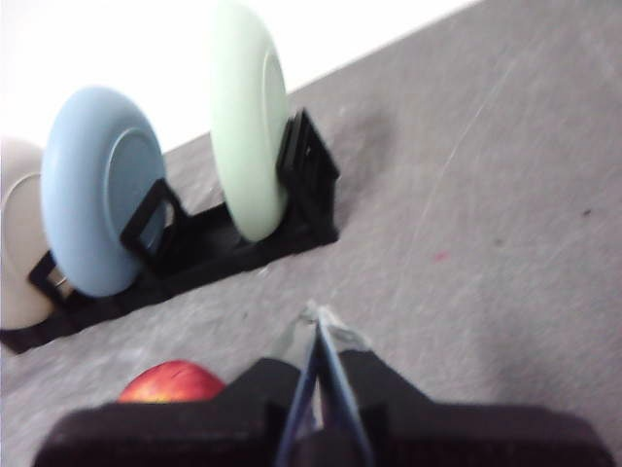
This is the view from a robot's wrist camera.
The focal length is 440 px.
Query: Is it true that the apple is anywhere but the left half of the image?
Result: no
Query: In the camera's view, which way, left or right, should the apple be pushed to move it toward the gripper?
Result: right
